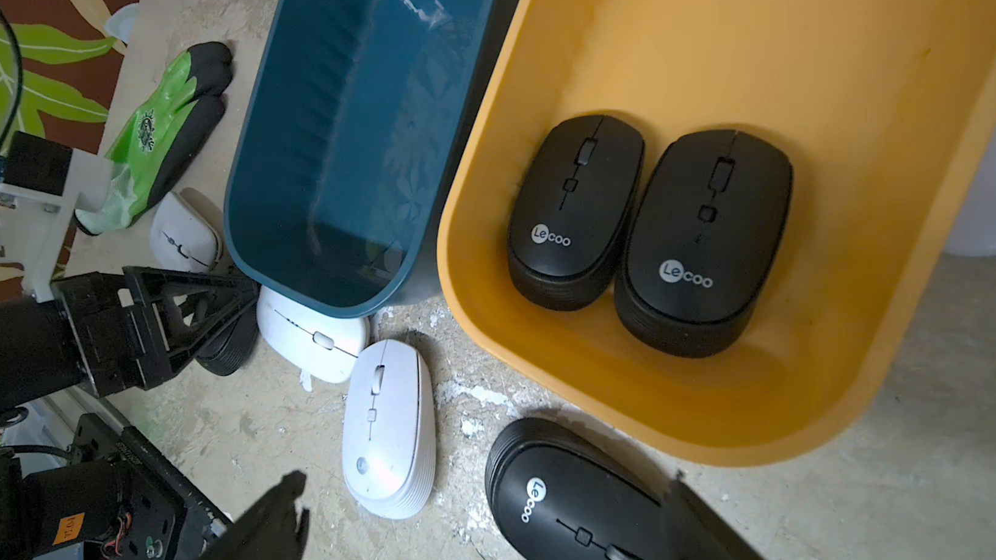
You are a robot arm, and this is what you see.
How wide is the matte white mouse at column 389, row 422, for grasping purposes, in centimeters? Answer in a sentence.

Edge to edge, the matte white mouse at column 389, row 422 spans 5.7 cm.

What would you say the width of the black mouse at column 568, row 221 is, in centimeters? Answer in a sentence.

The black mouse at column 568, row 221 has a width of 5.5 cm.

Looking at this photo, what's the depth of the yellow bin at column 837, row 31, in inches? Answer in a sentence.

The z-distance from the camera to the yellow bin at column 837, row 31 is 7.2 in.

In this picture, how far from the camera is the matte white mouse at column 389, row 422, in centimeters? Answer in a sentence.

The estimated depth of the matte white mouse at column 389, row 422 from the camera is 24.0 cm.

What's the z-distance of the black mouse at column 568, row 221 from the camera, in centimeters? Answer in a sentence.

The black mouse at column 568, row 221 has a depth from the camera of 20.2 cm.

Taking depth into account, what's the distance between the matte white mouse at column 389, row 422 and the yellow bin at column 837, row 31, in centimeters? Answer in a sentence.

The yellow bin at column 837, row 31 lies at a distance from the matte white mouse at column 389, row 422 of about 28.6 cm.

